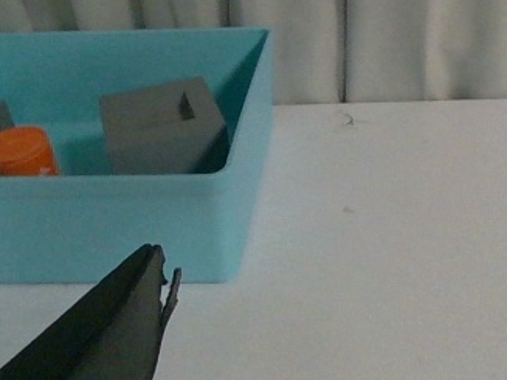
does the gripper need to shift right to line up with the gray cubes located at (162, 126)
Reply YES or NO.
NO
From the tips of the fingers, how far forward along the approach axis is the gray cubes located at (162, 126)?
0.326 metres
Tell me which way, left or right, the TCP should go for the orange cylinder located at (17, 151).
left
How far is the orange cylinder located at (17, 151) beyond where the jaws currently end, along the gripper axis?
0.299 metres
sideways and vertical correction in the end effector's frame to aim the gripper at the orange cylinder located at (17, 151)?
left: 0.245 metres / down: 0.182 metres
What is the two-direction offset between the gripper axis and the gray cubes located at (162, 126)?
left: 0.144 metres / down: 0.176 metres
